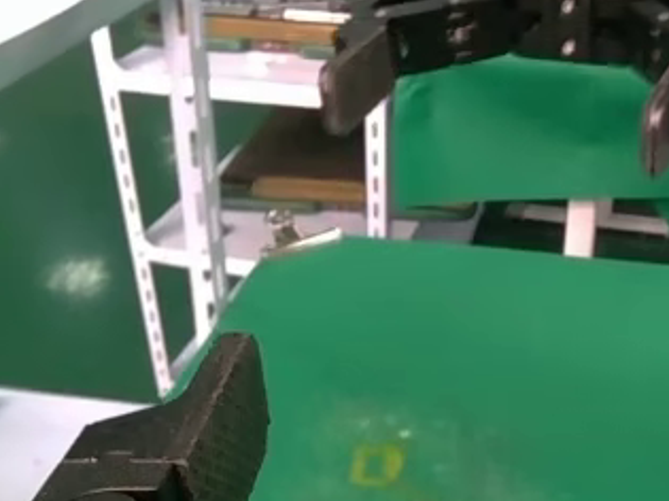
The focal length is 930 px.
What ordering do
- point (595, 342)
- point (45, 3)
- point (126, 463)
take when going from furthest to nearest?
point (595, 342) > point (45, 3) > point (126, 463)

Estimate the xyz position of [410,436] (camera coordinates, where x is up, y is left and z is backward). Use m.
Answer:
(-0.120, -0.051, -0.593)

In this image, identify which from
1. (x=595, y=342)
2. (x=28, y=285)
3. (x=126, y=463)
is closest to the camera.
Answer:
(x=126, y=463)

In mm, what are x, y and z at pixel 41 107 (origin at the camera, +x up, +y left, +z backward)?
(489, 986, -3431)

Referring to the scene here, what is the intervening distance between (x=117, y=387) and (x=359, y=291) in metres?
1.412

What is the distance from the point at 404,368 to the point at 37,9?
1.054ft

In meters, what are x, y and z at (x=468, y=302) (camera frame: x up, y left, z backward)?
(-0.042, -0.108, -0.729)

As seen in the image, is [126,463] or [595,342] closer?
[126,463]

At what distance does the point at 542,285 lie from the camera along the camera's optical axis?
748 millimetres

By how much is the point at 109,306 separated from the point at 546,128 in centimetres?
133.3

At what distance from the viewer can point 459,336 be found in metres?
0.690

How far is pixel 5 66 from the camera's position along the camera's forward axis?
49.4 cm

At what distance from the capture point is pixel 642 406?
0.608m

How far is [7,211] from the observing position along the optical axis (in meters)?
2.739

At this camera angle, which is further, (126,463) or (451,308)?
(451,308)

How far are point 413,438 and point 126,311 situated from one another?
1.782 m

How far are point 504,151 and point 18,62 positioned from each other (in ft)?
3.098

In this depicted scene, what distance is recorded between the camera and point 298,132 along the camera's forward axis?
2063 mm

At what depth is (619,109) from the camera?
130.3 cm

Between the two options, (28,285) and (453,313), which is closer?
(453,313)

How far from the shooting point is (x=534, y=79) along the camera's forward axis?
51.20 inches

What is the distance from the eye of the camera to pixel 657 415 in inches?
23.57

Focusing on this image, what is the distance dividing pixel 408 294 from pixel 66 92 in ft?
9.926
